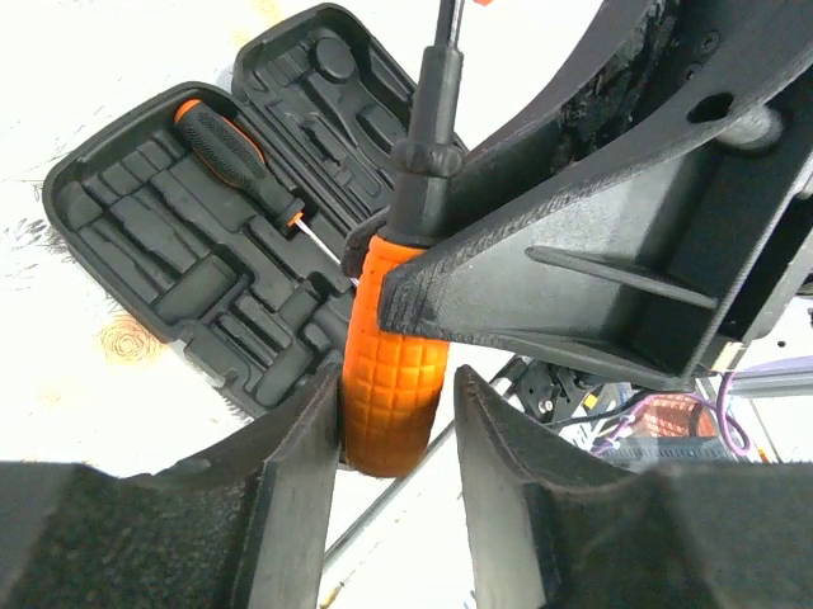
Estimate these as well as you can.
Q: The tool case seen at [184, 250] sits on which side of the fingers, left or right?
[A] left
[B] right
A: A
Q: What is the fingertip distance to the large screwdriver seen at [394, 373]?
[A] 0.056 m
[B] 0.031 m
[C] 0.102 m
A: B
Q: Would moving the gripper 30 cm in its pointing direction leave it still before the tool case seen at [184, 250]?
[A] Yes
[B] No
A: B
